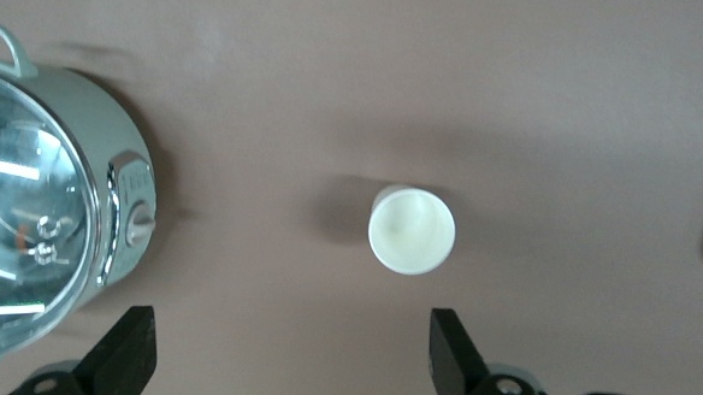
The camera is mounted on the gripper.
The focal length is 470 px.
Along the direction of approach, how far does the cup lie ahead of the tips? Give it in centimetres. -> 26.9 centimetres.
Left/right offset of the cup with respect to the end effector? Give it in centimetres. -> Right by 9.4 centimetres.
